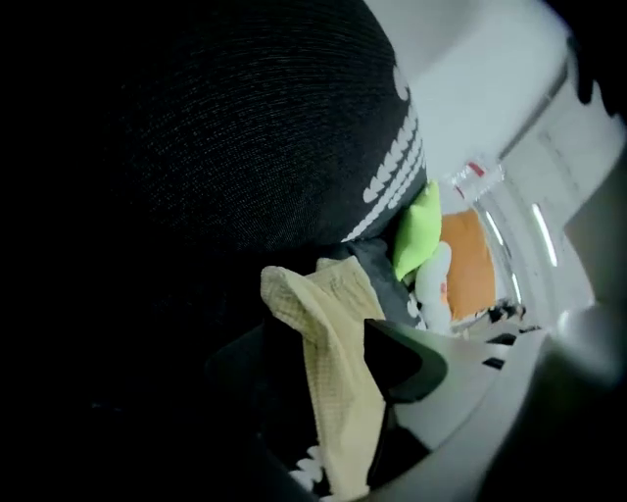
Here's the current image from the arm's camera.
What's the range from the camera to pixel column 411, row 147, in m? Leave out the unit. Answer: 0.185
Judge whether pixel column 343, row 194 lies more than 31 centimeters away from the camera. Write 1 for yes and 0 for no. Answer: 0
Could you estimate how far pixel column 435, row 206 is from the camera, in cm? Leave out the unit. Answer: 40.5
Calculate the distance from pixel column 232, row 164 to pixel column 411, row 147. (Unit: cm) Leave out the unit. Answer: 26.0
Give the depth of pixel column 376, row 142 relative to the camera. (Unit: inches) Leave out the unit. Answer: 5.2
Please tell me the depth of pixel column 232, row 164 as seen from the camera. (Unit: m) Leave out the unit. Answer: 0.075
